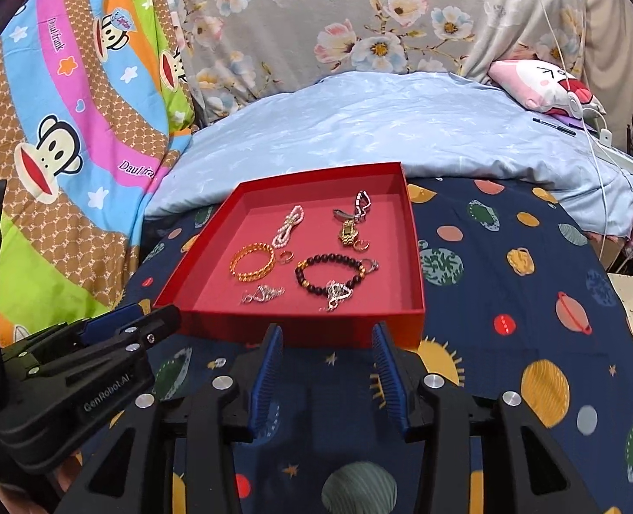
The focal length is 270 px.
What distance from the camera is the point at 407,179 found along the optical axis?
373mm

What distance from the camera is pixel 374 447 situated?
14.5cm

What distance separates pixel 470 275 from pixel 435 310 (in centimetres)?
5.7

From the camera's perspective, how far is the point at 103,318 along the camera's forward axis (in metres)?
0.135

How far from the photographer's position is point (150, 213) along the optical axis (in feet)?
1.550

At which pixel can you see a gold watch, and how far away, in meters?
(348,232), 0.298 meters

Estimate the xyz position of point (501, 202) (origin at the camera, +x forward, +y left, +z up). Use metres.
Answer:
(0.297, -0.249, 0.076)

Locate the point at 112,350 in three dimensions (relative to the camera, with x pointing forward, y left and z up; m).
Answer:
(0.089, 0.091, -0.040)

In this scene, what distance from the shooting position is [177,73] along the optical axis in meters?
0.769

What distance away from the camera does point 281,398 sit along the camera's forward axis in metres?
0.188

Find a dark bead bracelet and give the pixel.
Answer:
[326,273]

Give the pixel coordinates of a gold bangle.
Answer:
(253, 263)

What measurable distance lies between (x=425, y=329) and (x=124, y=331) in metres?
0.210

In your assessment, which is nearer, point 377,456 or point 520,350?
point 377,456

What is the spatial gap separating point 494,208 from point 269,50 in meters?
1.057

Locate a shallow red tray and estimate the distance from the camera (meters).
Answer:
(416, 251), 0.207 meters

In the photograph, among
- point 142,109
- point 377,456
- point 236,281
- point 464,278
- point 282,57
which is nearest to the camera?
point 377,456

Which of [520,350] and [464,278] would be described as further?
[464,278]

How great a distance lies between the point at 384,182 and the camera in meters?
0.352

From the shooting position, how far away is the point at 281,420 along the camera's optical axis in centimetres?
17.4

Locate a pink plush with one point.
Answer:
[543,84]

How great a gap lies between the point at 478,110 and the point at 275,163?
56.6 centimetres
